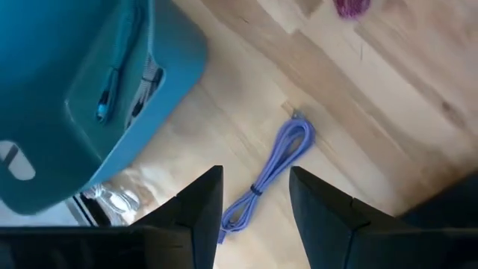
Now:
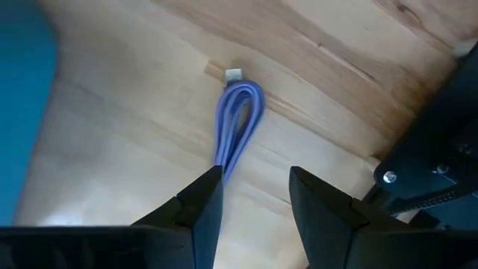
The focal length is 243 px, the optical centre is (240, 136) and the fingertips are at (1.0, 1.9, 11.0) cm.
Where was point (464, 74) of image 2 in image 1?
out of view
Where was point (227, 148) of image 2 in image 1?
[276, 161]
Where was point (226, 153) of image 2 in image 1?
[274, 164]
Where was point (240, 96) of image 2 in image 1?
[297, 128]
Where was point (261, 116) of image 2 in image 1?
[307, 148]
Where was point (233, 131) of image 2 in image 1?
[284, 151]
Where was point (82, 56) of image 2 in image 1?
[215, 74]
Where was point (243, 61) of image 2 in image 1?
[308, 107]
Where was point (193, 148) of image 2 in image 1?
[254, 152]
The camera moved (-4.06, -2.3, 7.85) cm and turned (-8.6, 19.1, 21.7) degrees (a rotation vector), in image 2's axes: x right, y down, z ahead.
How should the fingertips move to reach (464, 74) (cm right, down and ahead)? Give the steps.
Match in image 1: out of view, so can't triangulate
Estimated depth: about 17.5 cm
Right of the camera: about 16.4 cm
Down from the camera: about -4.6 cm
Offset = (right, down, depth) - fingertips = (16.4, -4.6, 17.5) - (1.0, 1.9, 11.0) = (15.4, -6.5, 6.5) cm
Between the fingers? no
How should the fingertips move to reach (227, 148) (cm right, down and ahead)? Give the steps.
Match in image 1: (276, 161)
Lens distortion: small
Corrected for the turn = (276, 161) rotated by (8.6, -19.1, -21.7) degrees = (196, 125)
Parallax in x = 196 - 227 = -31 px
Pixels from centre = 196 - 240 = -44 px
Depth = (focal length * move right - pixels from centre * move ahead) / parallax = (243 * (-4.06) - (-44) * 7.85) / (-31) = (-986.58 - (-345.4)) / (-31) = -641.18 / (-31) = 20.7 cm
Right of the camera = (x - centre x) * depth / focal length = (227 - 240) * 20.7 / 243 = -1.1 cm
Down from the camera = (y - centre y) * depth / focal length = (148 - 136) * 20.7 / 243 = 1.0 cm
Offset = (right, down, depth) - fingertips = (-1.1, 1.0, 20.7) - (1.0, 1.9, 11.0) = (-2.1, -0.9, 9.7) cm
Between the fingers? no
